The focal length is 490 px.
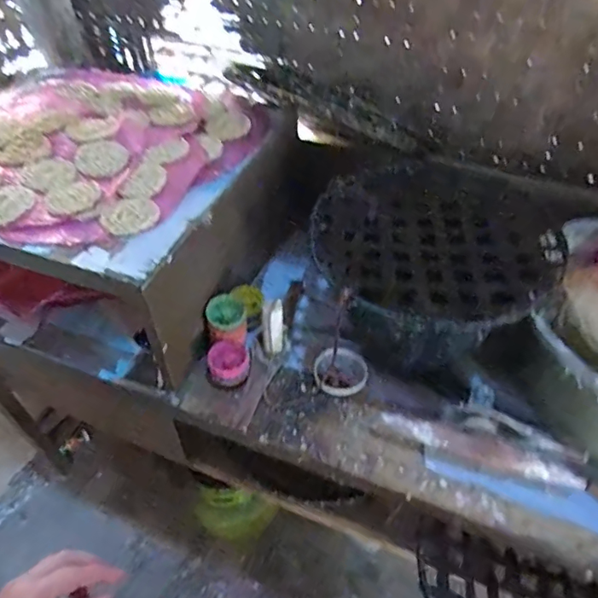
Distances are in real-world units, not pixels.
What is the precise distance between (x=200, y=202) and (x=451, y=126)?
1.936 feet

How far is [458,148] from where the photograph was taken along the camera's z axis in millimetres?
1058

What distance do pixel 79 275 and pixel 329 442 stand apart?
1.836 feet

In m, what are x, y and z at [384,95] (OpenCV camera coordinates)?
(0.177, -0.422, 1.048)

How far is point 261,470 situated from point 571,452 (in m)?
0.565

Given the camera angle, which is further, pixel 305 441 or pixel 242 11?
pixel 242 11

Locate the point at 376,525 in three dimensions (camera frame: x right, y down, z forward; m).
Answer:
(0.150, 0.437, 0.915)

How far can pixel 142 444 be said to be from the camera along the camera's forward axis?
1.464 meters

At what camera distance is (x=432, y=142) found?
1.068 m

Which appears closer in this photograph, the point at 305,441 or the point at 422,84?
the point at 305,441

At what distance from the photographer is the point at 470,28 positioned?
900mm

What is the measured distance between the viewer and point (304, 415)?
0.749 m

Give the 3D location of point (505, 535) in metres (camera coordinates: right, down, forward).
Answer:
(0.272, 0.312, 0.626)

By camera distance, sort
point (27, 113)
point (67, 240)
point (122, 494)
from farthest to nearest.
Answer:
point (122, 494) > point (27, 113) > point (67, 240)

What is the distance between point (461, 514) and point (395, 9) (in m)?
0.878

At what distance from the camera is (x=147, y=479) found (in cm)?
143.0

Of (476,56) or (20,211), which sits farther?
(476,56)

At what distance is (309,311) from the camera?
91.0 cm

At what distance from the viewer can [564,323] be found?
2.459ft

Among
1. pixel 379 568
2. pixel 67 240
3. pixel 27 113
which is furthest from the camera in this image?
pixel 379 568

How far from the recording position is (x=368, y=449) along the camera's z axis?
707 mm

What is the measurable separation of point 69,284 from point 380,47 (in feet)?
2.486

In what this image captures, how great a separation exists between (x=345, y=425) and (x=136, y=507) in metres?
0.966
